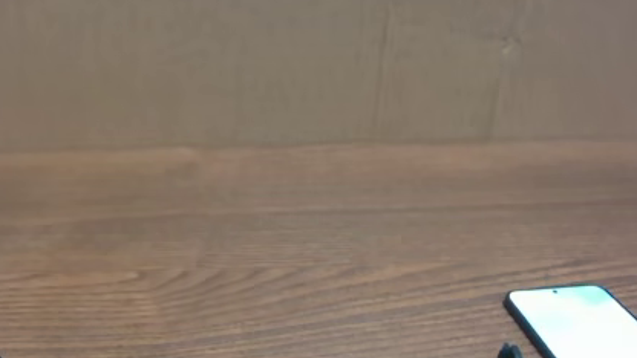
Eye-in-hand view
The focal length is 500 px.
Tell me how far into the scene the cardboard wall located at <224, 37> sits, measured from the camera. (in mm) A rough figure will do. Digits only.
568
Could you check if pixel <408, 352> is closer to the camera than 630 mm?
yes
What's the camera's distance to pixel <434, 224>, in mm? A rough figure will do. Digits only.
474
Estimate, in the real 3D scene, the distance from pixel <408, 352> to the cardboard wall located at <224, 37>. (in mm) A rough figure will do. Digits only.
400
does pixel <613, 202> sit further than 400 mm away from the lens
yes
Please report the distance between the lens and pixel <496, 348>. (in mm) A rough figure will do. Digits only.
337
